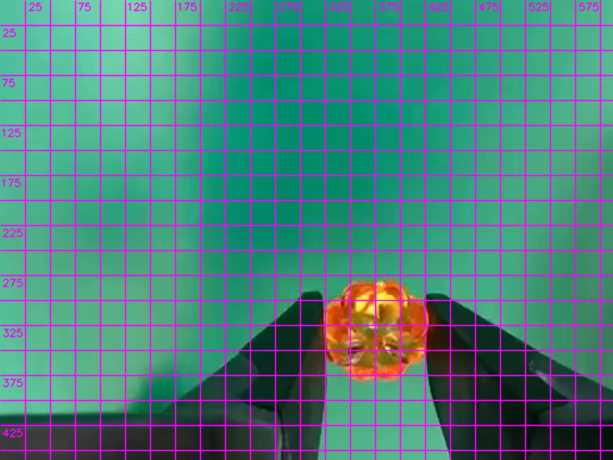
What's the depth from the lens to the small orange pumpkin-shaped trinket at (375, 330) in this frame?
9.6 centimetres

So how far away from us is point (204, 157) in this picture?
12.0 centimetres

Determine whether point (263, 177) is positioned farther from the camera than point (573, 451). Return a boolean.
true

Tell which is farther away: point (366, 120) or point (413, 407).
point (413, 407)

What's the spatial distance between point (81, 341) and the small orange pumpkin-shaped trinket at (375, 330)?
8.4 centimetres

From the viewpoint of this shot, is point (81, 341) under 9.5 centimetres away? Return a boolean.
false

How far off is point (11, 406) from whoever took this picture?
14.0 centimetres

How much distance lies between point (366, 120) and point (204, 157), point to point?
4.2 centimetres

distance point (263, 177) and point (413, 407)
9.5 centimetres

